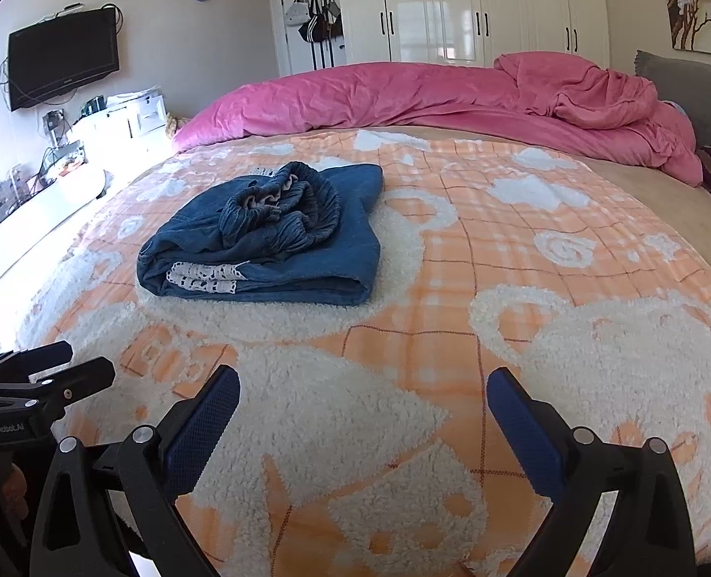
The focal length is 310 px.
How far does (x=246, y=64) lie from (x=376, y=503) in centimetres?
332.7

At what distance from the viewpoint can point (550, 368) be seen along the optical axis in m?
0.14

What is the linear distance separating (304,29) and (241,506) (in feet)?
12.24

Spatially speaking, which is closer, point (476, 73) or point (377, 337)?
point (377, 337)

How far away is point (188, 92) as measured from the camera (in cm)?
175.1

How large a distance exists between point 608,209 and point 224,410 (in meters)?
0.44

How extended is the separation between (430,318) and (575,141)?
701 mm

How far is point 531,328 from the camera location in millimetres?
165

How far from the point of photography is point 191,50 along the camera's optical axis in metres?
1.60

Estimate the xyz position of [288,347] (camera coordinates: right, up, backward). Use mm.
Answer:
(-40, -35, -180)

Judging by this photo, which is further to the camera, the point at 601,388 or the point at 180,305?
the point at 180,305

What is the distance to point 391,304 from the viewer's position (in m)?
0.20

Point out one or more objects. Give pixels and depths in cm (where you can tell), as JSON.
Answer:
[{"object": "pink duvet", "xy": [442, 95], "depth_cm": 67.5}, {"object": "wall-mounted television", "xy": [65, 65]}, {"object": "pants", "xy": [265, 240], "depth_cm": 22.5}]

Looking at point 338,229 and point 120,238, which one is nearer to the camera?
point 338,229

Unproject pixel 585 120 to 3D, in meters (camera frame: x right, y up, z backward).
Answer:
(0.541, 0.398, -0.494)

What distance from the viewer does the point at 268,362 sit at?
0.17 meters

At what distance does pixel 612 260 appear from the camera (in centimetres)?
21.0

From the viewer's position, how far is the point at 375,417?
0.14m
